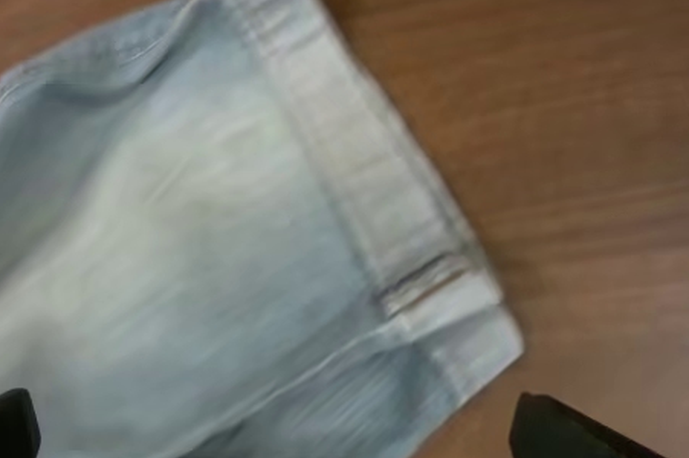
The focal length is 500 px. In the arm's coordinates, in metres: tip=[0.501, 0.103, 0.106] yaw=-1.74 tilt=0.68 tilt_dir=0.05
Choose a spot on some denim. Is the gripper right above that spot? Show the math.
Denim: pixel (187, 257)
Where the gripper would land: (333, 382)
Gap right in the image ~ -0.065 m
Gap up in the image ~ 0.054 m
Image right, in the arm's axes = (cos(yaw), sin(yaw)) = (cos(-1.74), sin(-1.74)) = (-0.168, -0.986)
Image up, in the arm's axes = (-sin(yaw), cos(yaw)) = (0.986, -0.168)
Move = gap right * image right + gap up * image up = -0.065 * (-0.168, -0.986) + 0.054 * (0.986, -0.168) = (0.064, 0.055) m
Target = tip + move = (0.501, 0.103) + (0.064, 0.055) = (0.565, 0.158) m
Distance to move = sqrt(0.064**2 + 0.055**2) = 0.084 m
Lined up (within 0.02 m)? 0.084 >= 0.02, so no
